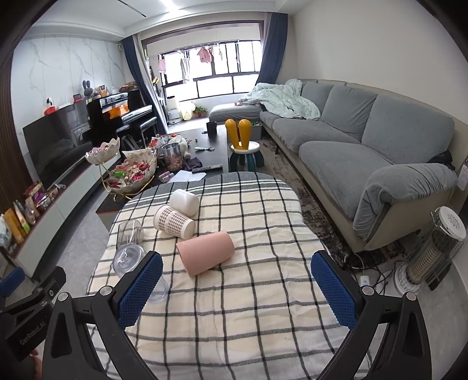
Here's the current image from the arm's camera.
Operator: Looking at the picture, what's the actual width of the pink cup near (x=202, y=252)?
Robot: 64 mm
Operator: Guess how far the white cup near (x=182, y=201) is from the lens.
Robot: 462 mm
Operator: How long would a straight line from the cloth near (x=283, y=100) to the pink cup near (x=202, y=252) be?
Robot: 2258 mm
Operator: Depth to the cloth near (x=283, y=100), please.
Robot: 1987 mm
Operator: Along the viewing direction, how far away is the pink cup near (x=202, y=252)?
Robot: 321 mm
